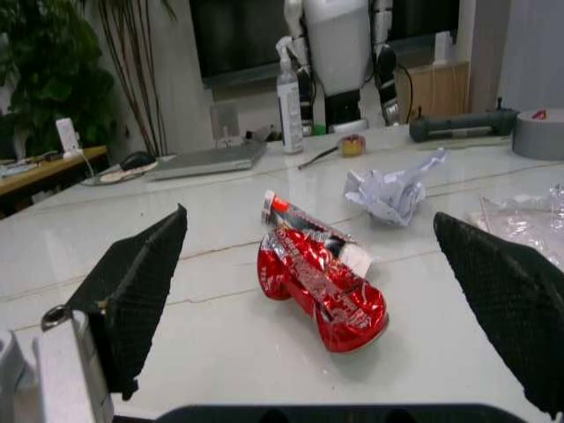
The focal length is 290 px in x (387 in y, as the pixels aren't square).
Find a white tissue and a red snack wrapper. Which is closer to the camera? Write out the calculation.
White tissue: pixel (390, 196), depth ≈ 35.1 cm
Red snack wrapper: pixel (298, 269), depth ≈ 26.0 cm
Compare the depths: 26.0 < 35.1
Closer to the camera: red snack wrapper
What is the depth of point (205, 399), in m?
0.221
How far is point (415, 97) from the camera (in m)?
1.962
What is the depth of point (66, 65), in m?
2.258
